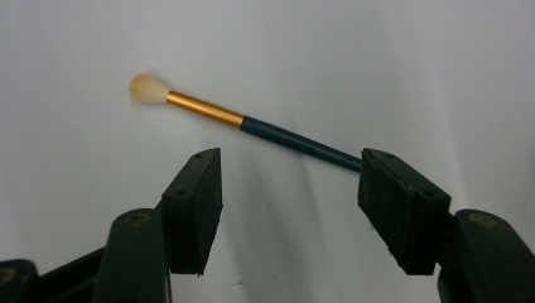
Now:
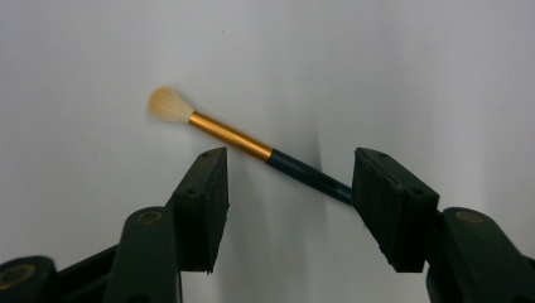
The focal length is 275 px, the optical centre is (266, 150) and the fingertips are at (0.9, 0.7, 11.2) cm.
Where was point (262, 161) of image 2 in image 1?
[236, 128]
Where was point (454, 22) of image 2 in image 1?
out of view
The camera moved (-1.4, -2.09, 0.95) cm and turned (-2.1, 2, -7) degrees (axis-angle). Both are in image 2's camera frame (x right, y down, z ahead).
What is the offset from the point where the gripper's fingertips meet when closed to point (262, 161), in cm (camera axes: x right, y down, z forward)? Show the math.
In image 1: (236, 128)
Lens distortion: small
Corrected for the turn = (236, 128) rotated by (2.1, -2, 7) degrees = (230, 114)
Shift in y = 114 - 161 = -47 px
Pixels from centre = 114 - 150 = -36 px
Depth = (focal length * move down - pixels from centre * move ahead) / shift = (275 * (-2.09) - (-36) * 0.95) / (-47) = (-574.75 - (-34.2)) / (-47) = -540.55 / (-47) = 11.5 cm
Right of the camera = (x - centre x) * depth / focal length = (262 - 266) * 11.5 / 275 = -0.2 cm
Down from the camera = (y - centre y) * depth / focal length = (161 - 150) * 11.5 / 275 = 0.5 cm
From the fingertips = (right, down, depth) - fingertips = (-0.2, 0.5, 11.5) - (0.9, 0.7, 11.2) = (-1.1, -0.2, 0.3) cm
Between the fingers? yes
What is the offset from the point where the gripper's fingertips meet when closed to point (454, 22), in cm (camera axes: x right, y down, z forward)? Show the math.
In image 1: out of view, so can't triangulate
Depth by eye ~ 12.4 cm
Right of the camera ~ 8.6 cm
Down from the camera ~ -5.9 cm
From the fingertips = (right, down, depth) - fingertips = (8.6, -5.9, 12.4) - (0.9, 0.7, 11.2) = (7.7, -6.6, 1.2) cm
Between the fingers? no
